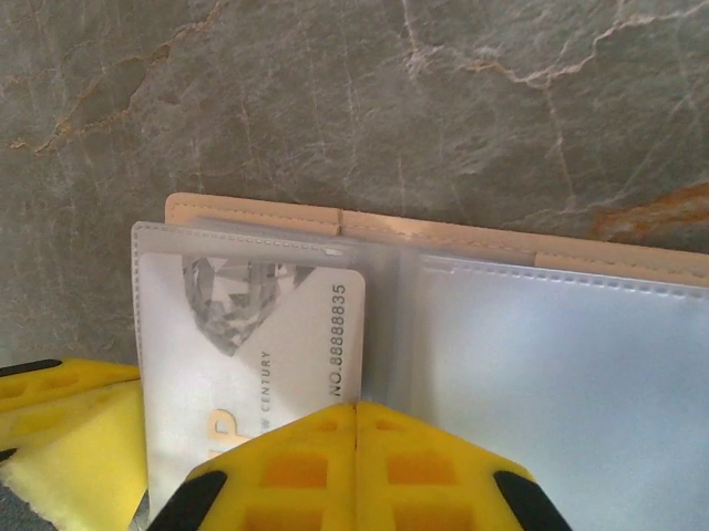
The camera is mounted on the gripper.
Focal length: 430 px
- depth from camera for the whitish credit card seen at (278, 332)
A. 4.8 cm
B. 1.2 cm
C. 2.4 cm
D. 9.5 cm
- D.
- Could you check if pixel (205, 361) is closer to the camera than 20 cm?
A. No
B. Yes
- B.
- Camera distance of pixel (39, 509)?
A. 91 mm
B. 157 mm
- A.
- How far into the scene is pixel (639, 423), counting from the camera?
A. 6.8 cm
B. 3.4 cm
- A.
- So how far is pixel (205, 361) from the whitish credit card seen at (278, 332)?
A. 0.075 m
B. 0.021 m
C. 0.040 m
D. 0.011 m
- B.
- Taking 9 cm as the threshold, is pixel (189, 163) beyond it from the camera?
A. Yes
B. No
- A.
